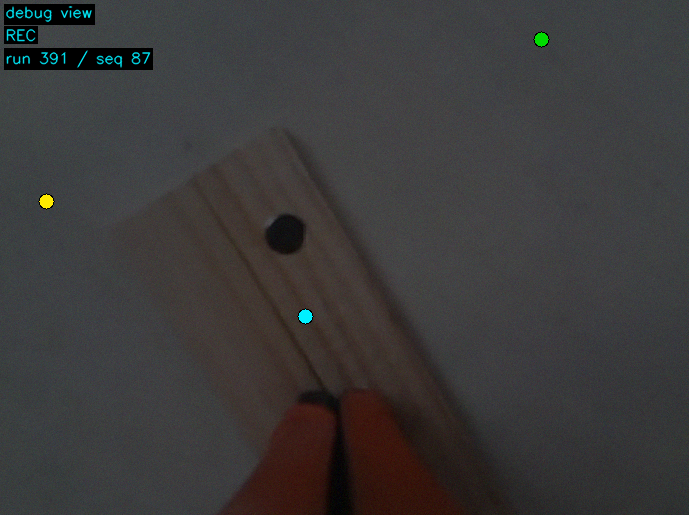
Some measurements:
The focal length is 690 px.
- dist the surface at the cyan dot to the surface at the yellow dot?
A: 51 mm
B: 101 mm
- A
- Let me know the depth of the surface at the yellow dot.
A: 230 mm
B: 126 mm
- B
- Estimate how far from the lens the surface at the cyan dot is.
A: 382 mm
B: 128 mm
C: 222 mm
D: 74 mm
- B
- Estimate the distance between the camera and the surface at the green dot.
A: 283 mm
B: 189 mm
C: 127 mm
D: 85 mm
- C
